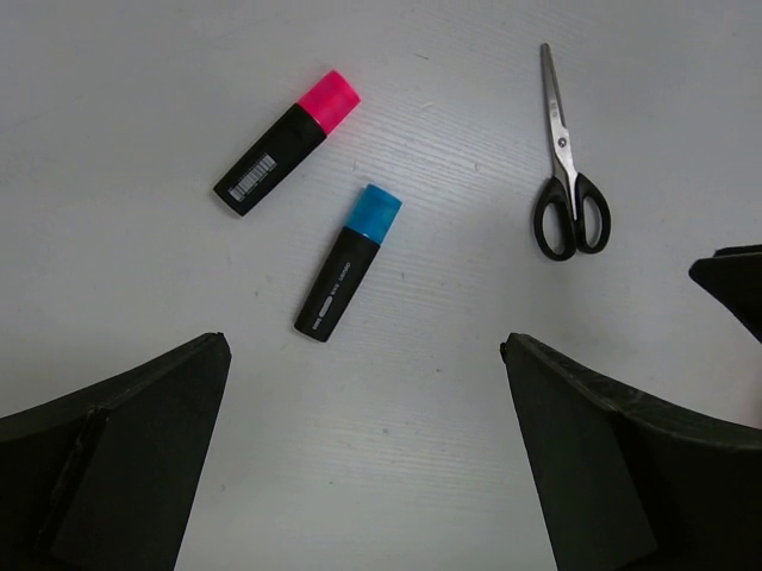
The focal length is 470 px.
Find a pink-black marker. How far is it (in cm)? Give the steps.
Pixel: (311, 119)
Edges: (227, 203), (348, 83)
Size in the image = √((348 − 227)² + (203 − 83)²) = 170 px
Actual size ≈ 10.4 cm
Distance from the camera = focal length × actual size ÷ size in the image = 470 × 10.4 ÷ 170 = 28.8 cm
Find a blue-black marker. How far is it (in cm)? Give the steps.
Pixel: (369, 223)
Edges: (309, 336), (385, 192)
Size in the image = √((385 − 309)² + (336 − 192)²) = 163 px
Actual size ≈ 10.3 cm
Distance from the camera = focal length × actual size ÷ size in the image = 470 × 10.3 ÷ 163 = 29.7 cm
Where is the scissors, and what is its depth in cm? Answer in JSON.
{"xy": [567, 189], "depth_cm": 34.4}
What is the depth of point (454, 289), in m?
0.332
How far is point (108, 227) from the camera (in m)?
0.268
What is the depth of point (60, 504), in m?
0.074
